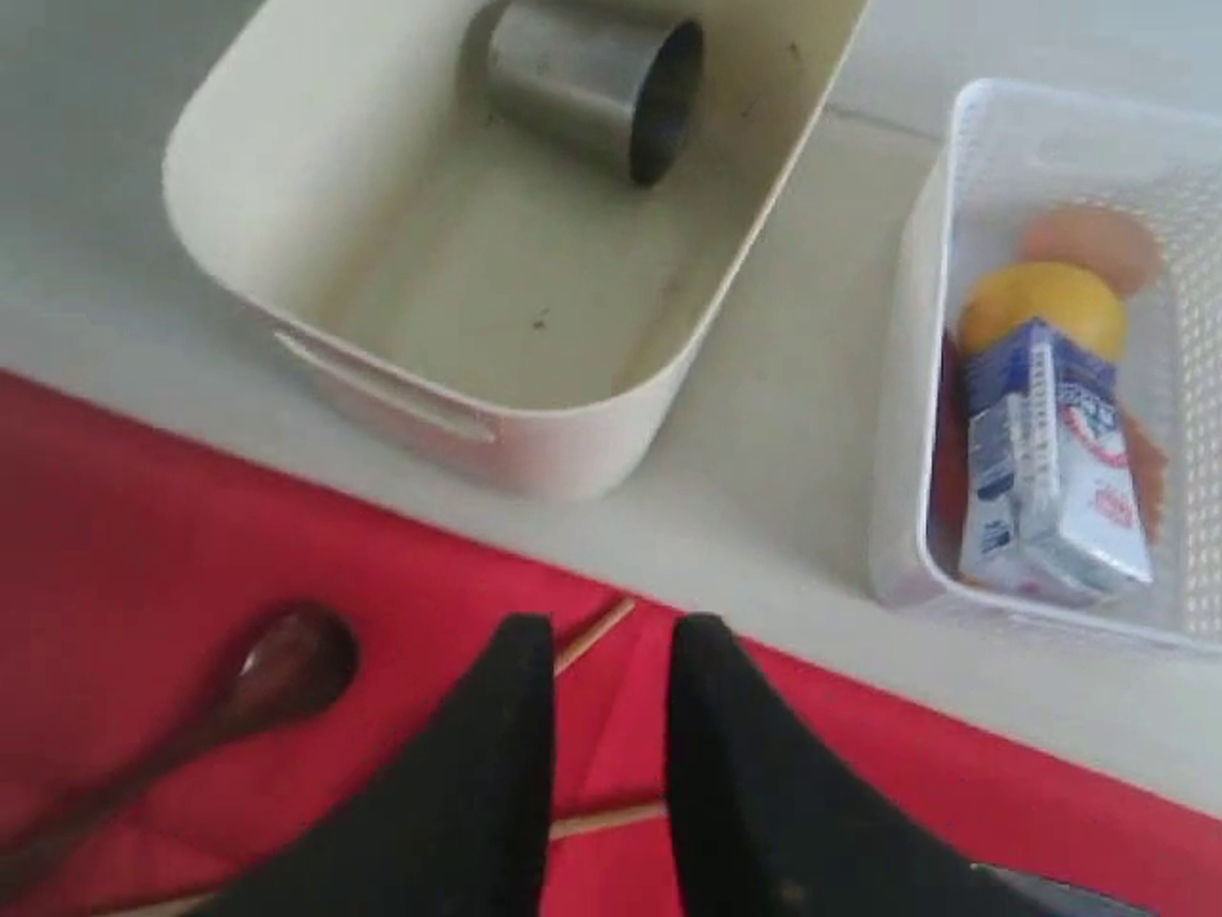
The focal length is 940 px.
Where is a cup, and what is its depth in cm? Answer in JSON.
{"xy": [592, 75], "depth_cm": 40.4}
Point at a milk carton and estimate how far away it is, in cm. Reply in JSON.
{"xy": [1049, 459], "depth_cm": 31.6}
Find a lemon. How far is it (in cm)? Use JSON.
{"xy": [1041, 308], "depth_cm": 38.0}
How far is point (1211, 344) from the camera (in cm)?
41.1
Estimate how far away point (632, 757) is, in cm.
36.4
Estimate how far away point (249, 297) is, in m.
0.276
